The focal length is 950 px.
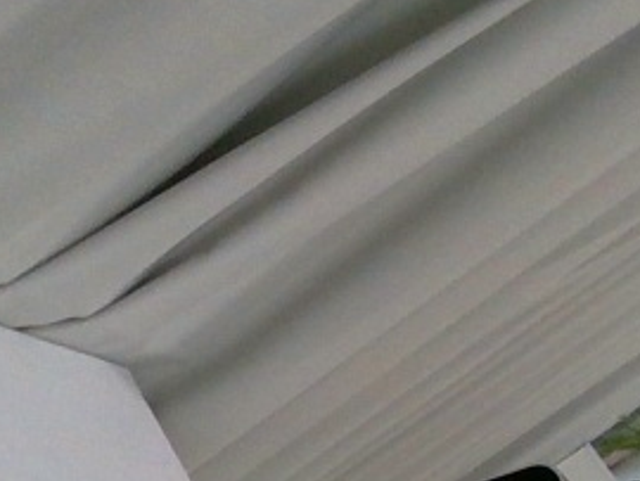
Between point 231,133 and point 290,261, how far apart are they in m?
0.216

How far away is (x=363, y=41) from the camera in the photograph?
729mm

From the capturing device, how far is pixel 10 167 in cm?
62.9

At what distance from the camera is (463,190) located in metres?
0.994

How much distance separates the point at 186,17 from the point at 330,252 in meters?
0.396

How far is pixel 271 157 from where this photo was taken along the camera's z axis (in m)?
0.754

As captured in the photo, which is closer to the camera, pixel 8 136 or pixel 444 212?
pixel 8 136

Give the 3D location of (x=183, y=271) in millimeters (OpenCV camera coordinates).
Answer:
(-121, 28, 838)

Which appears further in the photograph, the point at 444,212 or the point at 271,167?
the point at 444,212

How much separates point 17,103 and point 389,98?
0.327 meters

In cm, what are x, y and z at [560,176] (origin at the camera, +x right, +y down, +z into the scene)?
(24.3, -6.3, 98.8)

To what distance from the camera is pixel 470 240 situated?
1.001 metres

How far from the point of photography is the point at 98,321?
2.790 ft

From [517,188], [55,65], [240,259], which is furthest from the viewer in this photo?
[517,188]

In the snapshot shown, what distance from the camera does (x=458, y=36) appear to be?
0.736 m

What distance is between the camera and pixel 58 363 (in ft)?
2.792

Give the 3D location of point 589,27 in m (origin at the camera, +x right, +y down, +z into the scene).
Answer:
(0.220, -0.173, 0.814)

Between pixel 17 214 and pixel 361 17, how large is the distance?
28.3 centimetres

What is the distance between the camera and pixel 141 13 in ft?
1.909

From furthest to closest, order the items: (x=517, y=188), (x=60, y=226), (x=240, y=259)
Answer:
(x=517, y=188) → (x=240, y=259) → (x=60, y=226)

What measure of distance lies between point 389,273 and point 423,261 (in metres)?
0.037

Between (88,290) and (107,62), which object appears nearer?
(107,62)

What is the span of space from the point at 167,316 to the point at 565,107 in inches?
17.56
